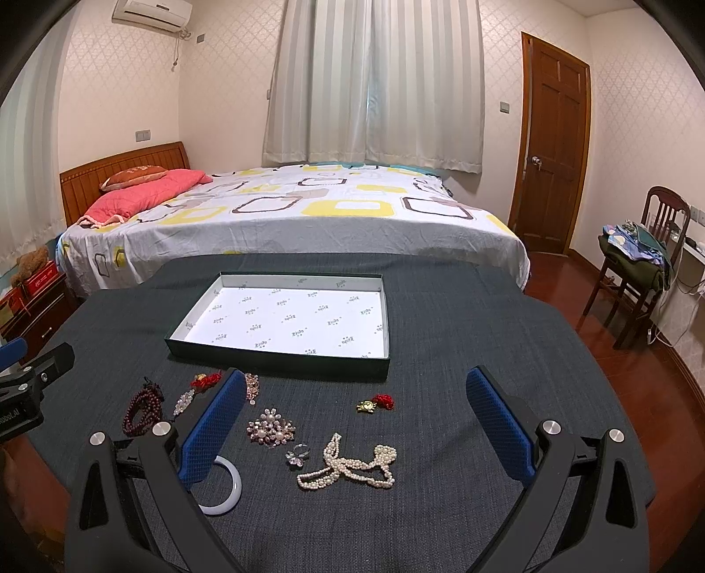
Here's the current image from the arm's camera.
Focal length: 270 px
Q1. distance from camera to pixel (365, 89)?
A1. 1499 millimeters

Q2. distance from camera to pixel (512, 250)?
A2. 657 millimeters

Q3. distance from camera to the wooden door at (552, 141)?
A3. 1526 millimeters

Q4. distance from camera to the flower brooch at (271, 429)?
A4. 251 millimeters

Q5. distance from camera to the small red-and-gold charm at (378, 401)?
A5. 296 millimeters

